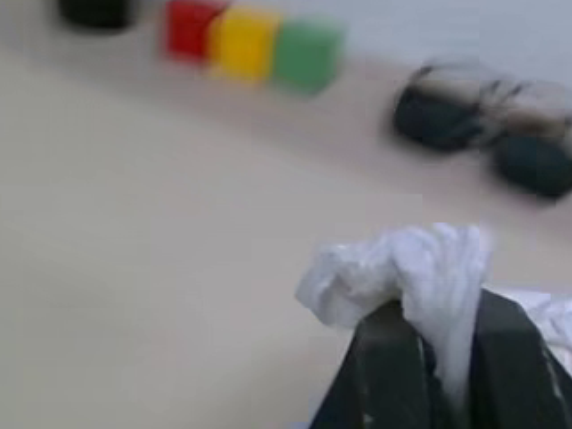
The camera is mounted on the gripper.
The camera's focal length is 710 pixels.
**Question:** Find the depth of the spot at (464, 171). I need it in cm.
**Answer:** 45.8 centimetres.

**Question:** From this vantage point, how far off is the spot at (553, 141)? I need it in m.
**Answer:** 0.461 metres.

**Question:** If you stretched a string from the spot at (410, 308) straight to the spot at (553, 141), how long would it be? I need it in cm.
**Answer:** 42.1 centimetres.

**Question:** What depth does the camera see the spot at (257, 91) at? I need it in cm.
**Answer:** 53.7 centimetres.

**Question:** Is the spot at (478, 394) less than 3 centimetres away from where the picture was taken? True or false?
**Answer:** False.

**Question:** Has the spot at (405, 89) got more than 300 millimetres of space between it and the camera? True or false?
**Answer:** True.

